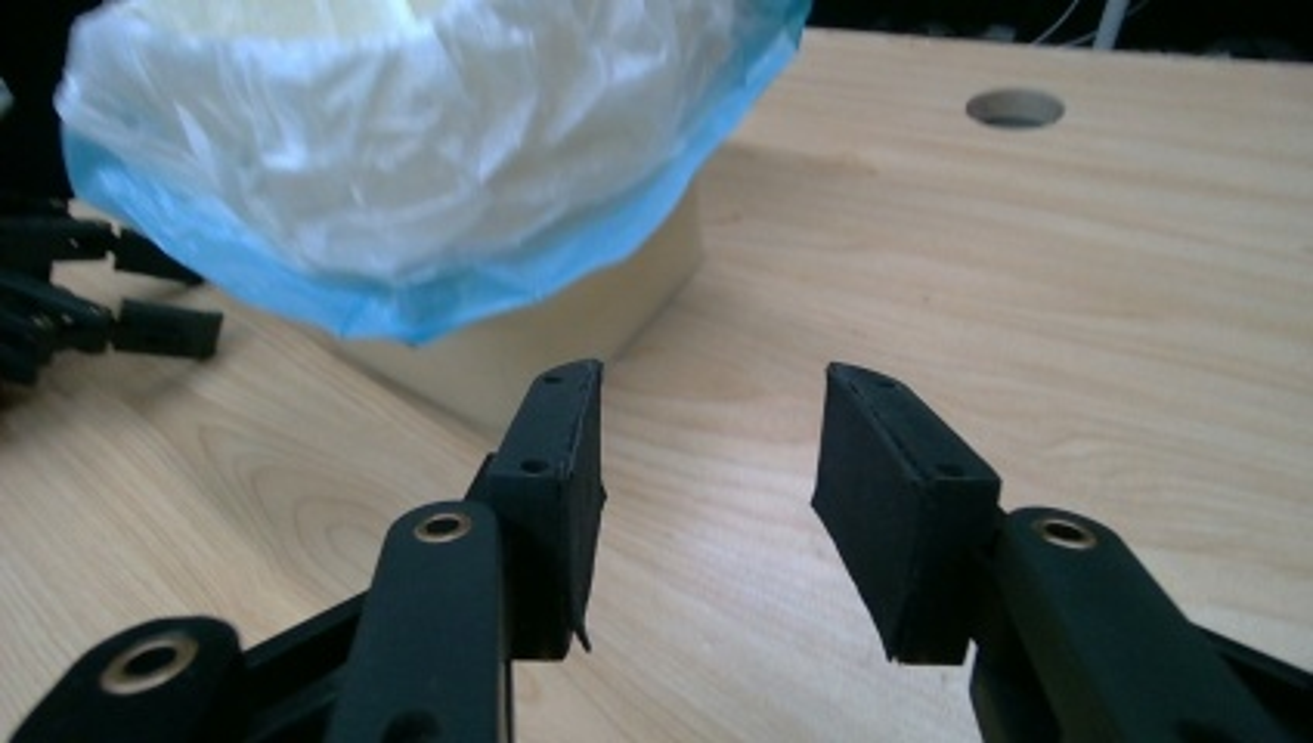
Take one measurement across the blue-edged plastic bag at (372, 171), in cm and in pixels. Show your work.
Actual span ≈ 20.5 cm
Opposite edges: (69, 171), (695, 171)
Span in the image = 695 - 69 = 626 px
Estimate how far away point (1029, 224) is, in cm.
29.9
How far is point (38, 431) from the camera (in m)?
0.30
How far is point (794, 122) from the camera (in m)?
0.40
